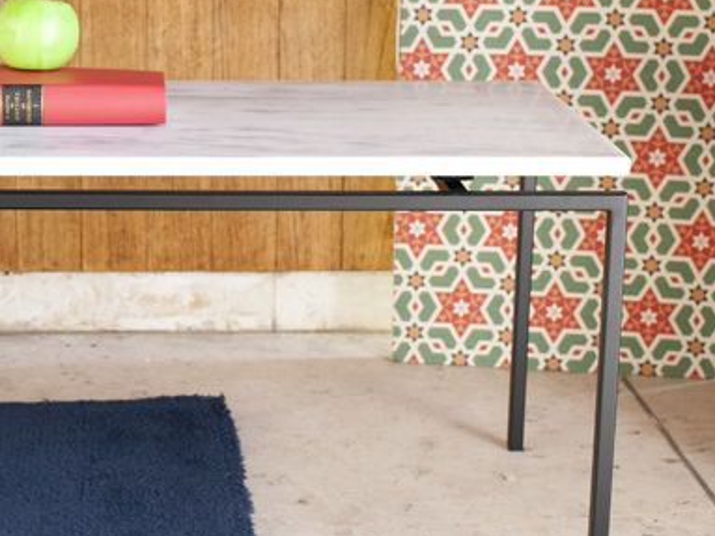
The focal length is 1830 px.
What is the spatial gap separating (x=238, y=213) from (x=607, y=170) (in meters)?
1.48

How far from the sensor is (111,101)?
2.89 metres

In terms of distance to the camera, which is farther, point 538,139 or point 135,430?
point 135,430

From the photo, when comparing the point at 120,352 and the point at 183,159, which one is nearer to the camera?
the point at 183,159

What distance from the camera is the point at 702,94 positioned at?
387 centimetres

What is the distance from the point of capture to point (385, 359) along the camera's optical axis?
160 inches

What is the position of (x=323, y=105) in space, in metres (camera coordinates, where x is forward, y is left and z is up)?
(3.15, 0.06, 0.28)

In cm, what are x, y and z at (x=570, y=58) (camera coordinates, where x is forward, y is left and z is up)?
(389, -44, 44)

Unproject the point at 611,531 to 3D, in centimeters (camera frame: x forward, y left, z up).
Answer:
(327, -43, -45)

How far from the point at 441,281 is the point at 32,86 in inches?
52.9

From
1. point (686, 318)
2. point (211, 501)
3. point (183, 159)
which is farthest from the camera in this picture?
point (686, 318)

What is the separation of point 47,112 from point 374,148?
526 millimetres

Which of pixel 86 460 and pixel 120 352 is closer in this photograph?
pixel 86 460

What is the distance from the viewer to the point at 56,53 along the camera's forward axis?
3.02m

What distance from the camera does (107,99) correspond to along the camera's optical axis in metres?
2.89

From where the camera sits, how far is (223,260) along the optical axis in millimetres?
4155

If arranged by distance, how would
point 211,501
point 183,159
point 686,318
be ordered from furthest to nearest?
point 686,318, point 211,501, point 183,159

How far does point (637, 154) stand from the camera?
3907mm

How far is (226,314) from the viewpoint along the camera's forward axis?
13.7 ft

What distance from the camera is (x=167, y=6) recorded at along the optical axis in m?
3.98

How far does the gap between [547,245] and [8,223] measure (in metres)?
1.19

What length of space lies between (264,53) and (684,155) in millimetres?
917

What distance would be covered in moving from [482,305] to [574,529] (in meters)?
0.83
